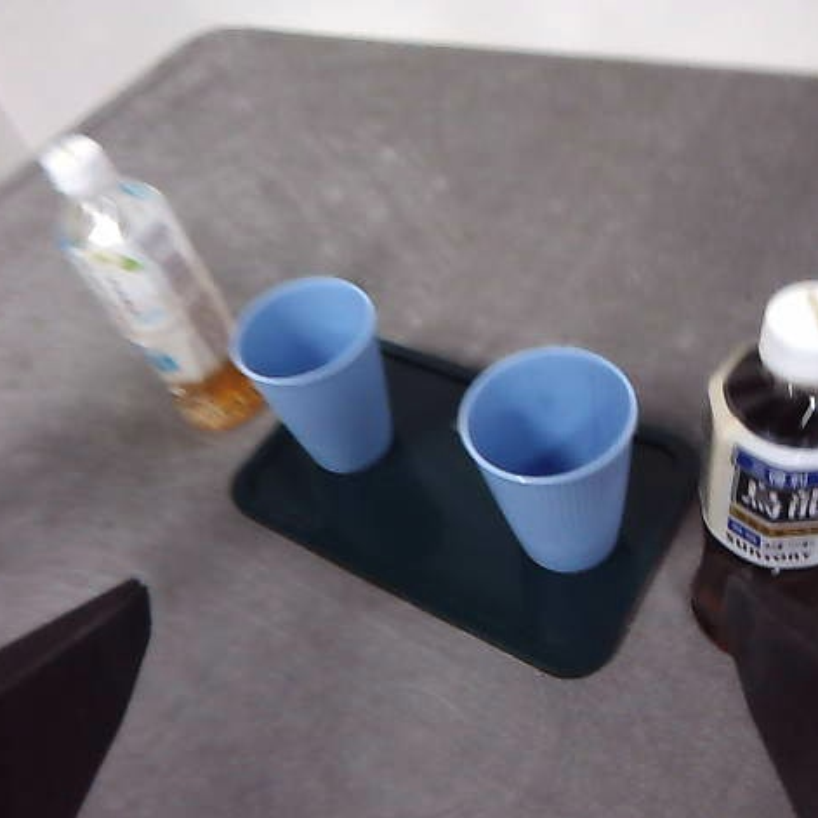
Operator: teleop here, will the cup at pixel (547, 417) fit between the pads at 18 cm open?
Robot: yes
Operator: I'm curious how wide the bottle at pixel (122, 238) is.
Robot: 6.3 cm
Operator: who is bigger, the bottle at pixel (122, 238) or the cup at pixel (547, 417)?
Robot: the bottle
